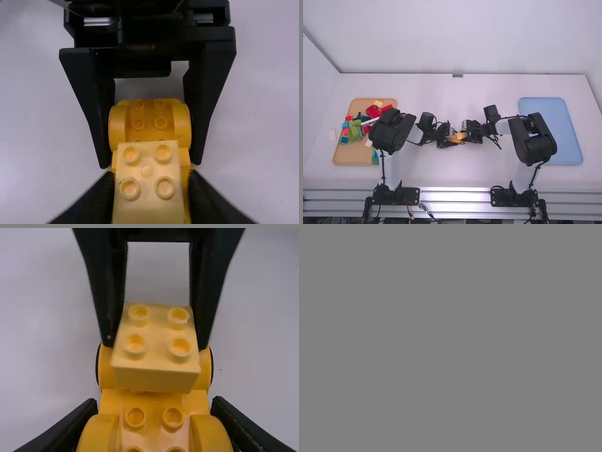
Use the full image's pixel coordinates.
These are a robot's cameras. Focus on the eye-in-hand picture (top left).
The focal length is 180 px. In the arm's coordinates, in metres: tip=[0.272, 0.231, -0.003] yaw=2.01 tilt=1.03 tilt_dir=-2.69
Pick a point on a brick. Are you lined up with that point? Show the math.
Brick: at (147, 186)
Spot straight below the gripper: (151, 181)
Error right in the image ~ -0.001 m
Error up in the image ~ -0.005 m
Image right, in the arm's axes = (cos(yaw), sin(yaw)) = (cos(2.01), sin(2.01)) = (-0.425, 0.905)
Image up, in the arm's axes = (-sin(yaw), cos(yaw)) = (-0.905, -0.425)
Move = error right * image right + error up * image up = -0.001 * (-0.425, 0.905) + (-0.005) * (-0.905, -0.425) = (0.005, 0.001) m
Target = tip + move = (0.272, 0.231) + (0.005, 0.001) = (0.277, 0.232) m
Distance to move = sqrt(0.005**2 + 0.001**2) = 0.005 m
Lined up (within 0.02 m)? 0.005 < 0.02, so yes
